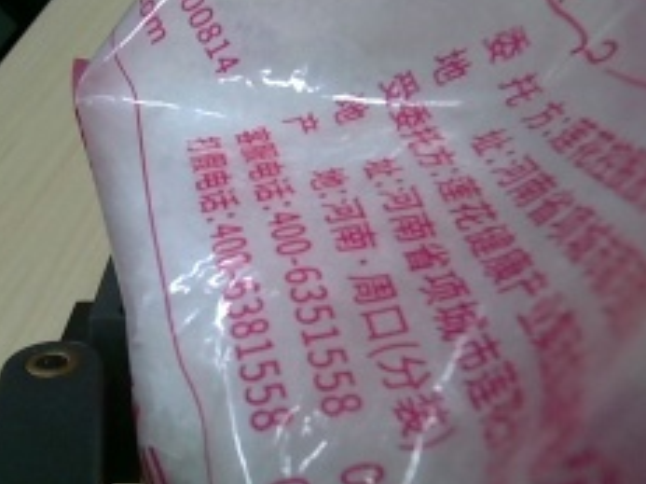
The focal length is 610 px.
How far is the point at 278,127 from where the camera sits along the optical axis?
0.096 metres

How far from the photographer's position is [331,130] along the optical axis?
0.316ft

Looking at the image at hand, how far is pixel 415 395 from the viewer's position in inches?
2.83

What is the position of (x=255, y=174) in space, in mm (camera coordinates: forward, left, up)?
(91, 10, 10)

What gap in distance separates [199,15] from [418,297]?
2.24 inches

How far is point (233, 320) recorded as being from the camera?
79mm

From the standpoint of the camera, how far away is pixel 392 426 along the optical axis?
2.76 inches

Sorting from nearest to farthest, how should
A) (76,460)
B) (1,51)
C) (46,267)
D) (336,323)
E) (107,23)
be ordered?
1. (76,460)
2. (336,323)
3. (46,267)
4. (107,23)
5. (1,51)

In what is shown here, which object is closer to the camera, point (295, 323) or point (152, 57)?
point (295, 323)

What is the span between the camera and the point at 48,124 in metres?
0.354

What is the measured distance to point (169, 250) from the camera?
0.086m

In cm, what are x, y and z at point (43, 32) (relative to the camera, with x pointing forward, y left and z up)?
(43.1, 20.8, 15.8)

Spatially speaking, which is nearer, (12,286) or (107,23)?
(12,286)

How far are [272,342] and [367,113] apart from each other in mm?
42

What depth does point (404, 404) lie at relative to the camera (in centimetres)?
7.2

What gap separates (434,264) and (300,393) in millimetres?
25

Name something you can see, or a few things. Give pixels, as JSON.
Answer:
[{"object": "bag", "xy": [465, 255]}]

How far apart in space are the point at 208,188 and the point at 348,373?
1.38 inches
